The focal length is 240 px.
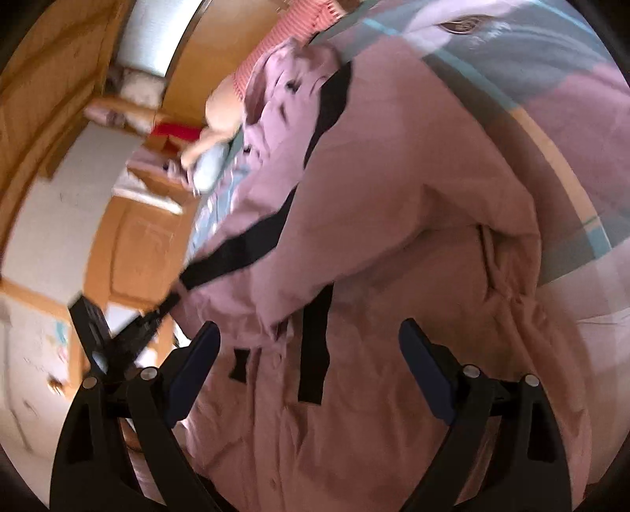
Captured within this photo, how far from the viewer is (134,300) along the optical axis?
76.1cm

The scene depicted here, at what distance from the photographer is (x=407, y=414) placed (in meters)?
0.107

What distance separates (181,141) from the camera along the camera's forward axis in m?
1.080

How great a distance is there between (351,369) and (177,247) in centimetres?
99.8

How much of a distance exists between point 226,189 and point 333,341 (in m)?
0.704

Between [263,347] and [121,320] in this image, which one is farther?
[121,320]

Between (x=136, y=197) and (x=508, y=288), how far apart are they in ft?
3.953

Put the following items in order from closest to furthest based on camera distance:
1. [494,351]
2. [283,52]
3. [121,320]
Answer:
[494,351] → [283,52] → [121,320]

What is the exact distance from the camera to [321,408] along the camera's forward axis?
0.165 m

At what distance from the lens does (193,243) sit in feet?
3.007

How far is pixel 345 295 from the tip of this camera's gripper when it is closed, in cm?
6.8

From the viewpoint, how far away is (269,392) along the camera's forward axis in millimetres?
231

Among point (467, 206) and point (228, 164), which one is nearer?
point (467, 206)

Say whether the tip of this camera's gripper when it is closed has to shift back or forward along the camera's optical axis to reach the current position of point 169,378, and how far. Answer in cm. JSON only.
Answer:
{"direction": "back", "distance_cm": 6.3}

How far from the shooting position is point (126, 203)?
0.827m

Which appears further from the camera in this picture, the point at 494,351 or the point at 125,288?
the point at 125,288

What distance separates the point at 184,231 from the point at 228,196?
426 mm

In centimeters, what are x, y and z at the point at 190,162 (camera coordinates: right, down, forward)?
(-58.4, -45.8, 100.3)

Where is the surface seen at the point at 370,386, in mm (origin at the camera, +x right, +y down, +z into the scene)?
(39, 84, 138)

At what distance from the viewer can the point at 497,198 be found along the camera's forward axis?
0.095m

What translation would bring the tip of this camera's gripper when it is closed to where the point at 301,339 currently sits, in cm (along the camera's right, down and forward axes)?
(-1.1, 4.2, 9.2)

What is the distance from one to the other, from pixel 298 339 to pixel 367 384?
0.317ft

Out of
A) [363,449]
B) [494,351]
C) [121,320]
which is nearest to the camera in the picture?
[494,351]

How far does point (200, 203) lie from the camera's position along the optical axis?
41.81 inches

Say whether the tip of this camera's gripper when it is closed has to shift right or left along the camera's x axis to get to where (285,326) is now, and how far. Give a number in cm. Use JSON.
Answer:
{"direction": "left", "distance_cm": 2.8}

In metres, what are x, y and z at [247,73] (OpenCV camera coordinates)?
(-0.253, -0.731, 0.735)

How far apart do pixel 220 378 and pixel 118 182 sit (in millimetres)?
1038
